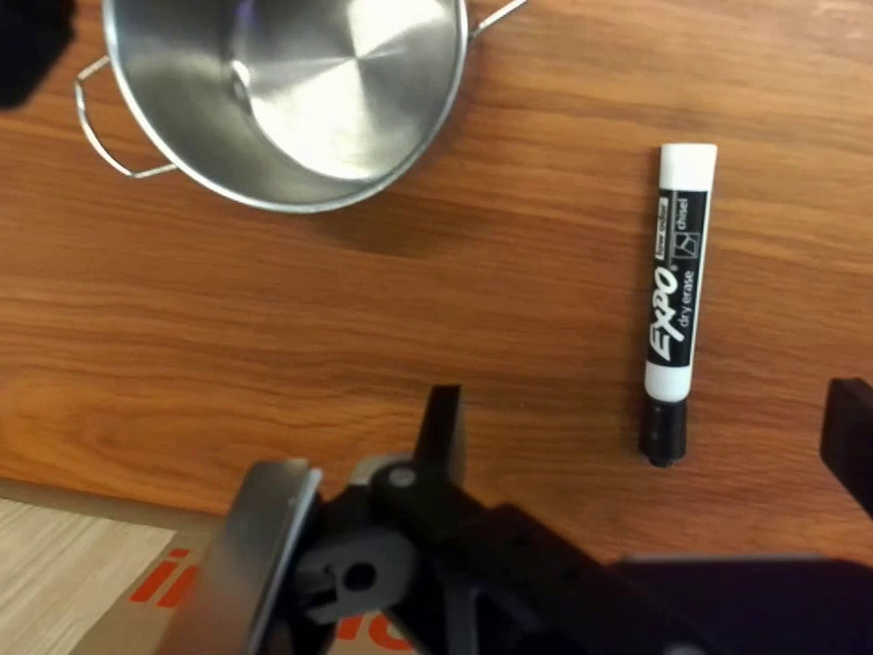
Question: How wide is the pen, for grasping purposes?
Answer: 0.017 meters, roughly.

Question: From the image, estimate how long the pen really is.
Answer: About 0.121 meters, I think.

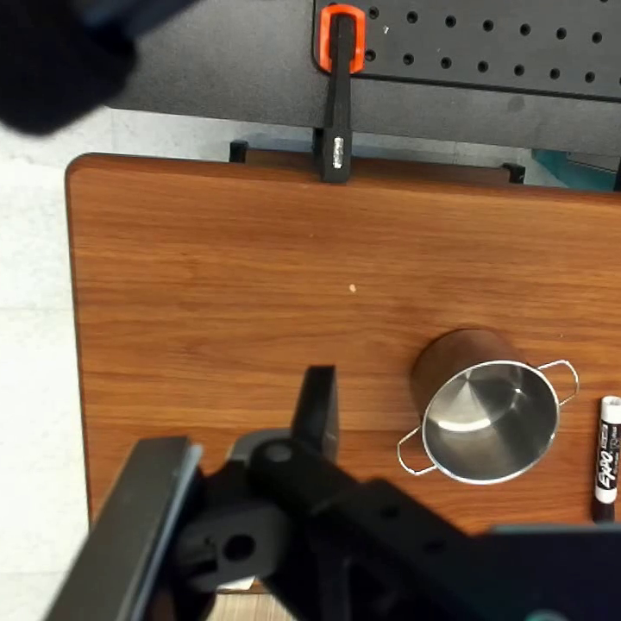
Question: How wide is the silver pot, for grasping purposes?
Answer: 0.108 meters, roughly.

